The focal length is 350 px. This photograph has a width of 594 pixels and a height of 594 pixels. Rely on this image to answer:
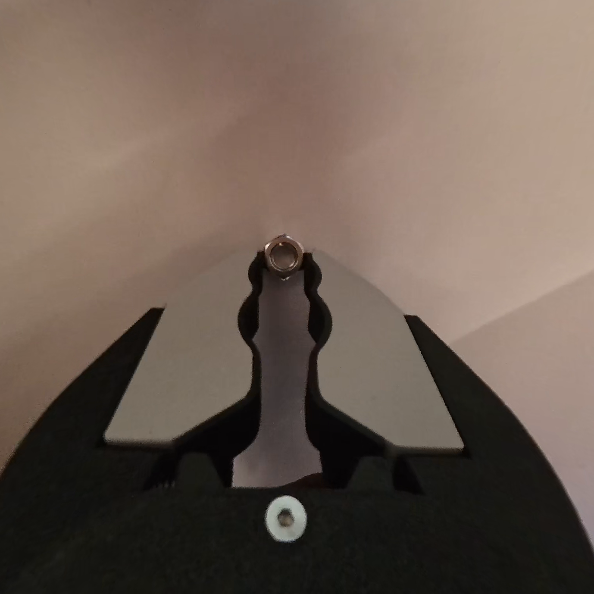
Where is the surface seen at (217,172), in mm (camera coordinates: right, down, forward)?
(-34, -53, 142)

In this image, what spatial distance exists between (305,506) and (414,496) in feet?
0.05

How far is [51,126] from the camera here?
0.14 meters

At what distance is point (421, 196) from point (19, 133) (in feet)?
0.56

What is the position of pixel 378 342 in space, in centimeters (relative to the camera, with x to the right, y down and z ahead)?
(1.9, 1.0, 8.4)

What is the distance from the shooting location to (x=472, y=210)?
0.484 ft

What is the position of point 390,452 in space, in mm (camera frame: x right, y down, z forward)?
(16, 27, 64)

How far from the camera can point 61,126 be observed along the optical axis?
0.451 feet

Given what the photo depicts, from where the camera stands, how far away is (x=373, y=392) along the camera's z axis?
2.87 inches

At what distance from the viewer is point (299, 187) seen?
144 millimetres

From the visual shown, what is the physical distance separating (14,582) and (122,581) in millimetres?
13

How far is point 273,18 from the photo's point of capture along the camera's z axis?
5.49 inches

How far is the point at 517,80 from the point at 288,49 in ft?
0.32

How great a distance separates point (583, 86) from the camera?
5.78 inches

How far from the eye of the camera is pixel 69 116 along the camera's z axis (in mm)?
137

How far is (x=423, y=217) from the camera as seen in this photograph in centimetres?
14.7
